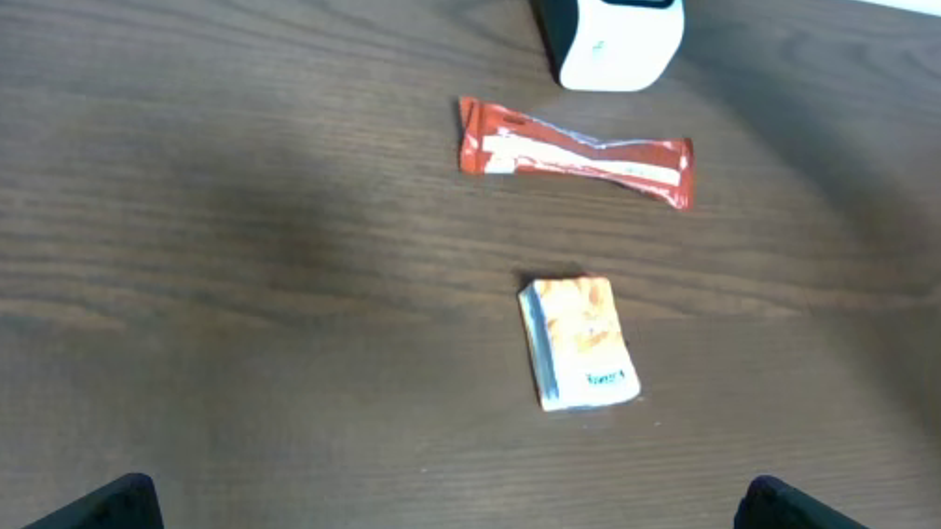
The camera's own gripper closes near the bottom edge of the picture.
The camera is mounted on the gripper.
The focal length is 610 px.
Q1. to point at the white scanner seen at (x=612, y=2) how must the gripper move in left right and up down
Answer in cm. Answer in a sentence.
A1. The end effector points straight at the white scanner seen at (x=612, y=2) after shifting 10.9 cm right and 7.1 cm up.

Q2. How far to go forward till I'm level with the white scanner seen at (x=612, y=2)? Answer in cm. Answer in a sentence.
A2. The along-axis distance from the fingertips to the white scanner seen at (x=612, y=2) works out to 37.8 cm.

